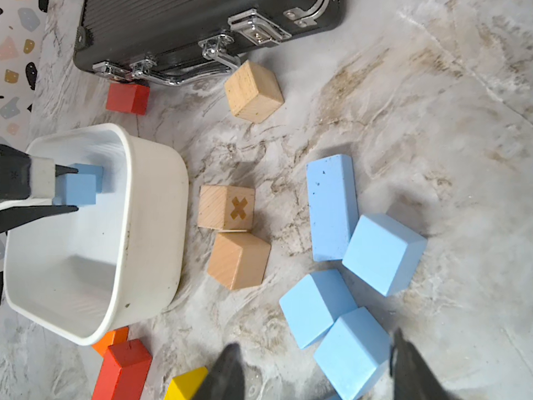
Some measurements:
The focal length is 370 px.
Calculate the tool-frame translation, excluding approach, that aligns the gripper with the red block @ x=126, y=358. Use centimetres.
17.1 cm left and 21.0 cm down.
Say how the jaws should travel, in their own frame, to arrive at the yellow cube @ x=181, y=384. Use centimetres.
10.3 cm left, 17.9 cm down and 11.0 cm forward.
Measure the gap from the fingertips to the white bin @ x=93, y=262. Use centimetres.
41.5 cm.
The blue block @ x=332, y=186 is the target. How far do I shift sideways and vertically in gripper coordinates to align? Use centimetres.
0.7 cm right and 3.7 cm down.
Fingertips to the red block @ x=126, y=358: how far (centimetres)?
31.0 cm.
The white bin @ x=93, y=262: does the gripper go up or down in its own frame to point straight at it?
Down.
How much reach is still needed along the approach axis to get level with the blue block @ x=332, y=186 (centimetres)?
14.0 cm.
